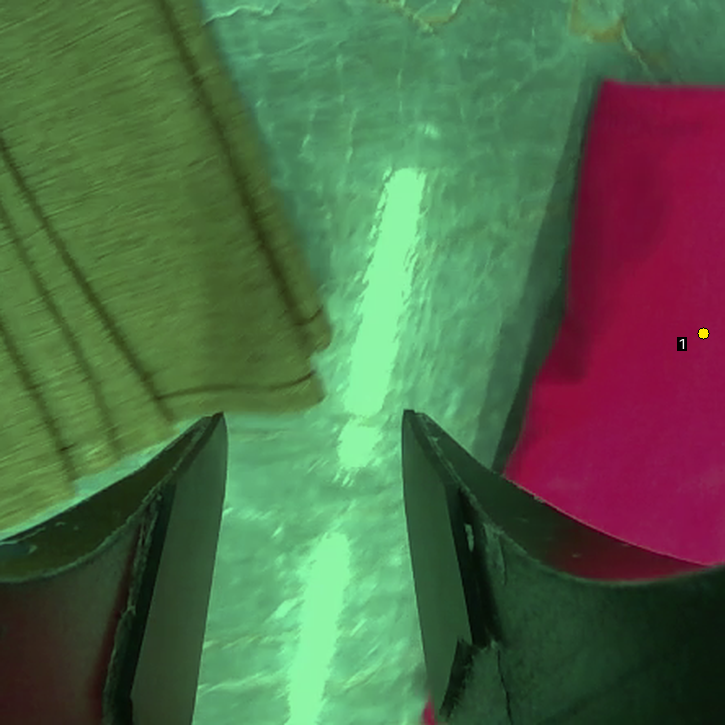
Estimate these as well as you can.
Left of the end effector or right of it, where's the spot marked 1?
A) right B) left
A)
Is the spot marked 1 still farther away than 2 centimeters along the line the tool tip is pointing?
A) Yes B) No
A)
